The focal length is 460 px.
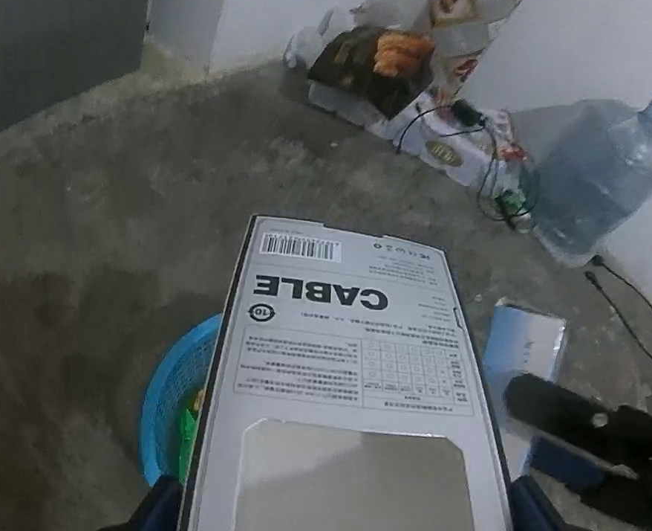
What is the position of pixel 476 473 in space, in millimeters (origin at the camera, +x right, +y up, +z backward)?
(37, -49, -99)

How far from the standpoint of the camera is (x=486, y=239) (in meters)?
0.960

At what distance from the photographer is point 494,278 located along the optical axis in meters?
0.894

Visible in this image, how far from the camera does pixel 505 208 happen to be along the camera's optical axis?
3.384ft

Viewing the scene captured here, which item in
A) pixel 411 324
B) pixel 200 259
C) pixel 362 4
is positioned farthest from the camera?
pixel 362 4

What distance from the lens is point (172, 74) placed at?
0.972m

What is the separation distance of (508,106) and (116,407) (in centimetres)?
113.7

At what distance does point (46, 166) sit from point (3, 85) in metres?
0.206

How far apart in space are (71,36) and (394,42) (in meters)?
0.656

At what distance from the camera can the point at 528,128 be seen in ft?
3.629

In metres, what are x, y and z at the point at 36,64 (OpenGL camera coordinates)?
(-0.547, 0.422, -0.693)

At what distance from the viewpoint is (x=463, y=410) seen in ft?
0.375

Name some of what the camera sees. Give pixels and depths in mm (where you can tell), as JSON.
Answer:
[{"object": "blue plastic basket", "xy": [172, 378], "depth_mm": 366}, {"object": "grey cabinet", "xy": [20, 27]}]

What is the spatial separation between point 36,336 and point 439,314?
58.3 cm

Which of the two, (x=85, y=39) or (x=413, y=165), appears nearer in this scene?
(x=85, y=39)

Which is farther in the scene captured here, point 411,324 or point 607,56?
point 607,56

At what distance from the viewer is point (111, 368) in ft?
1.782

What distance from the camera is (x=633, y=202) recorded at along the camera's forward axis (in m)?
0.893
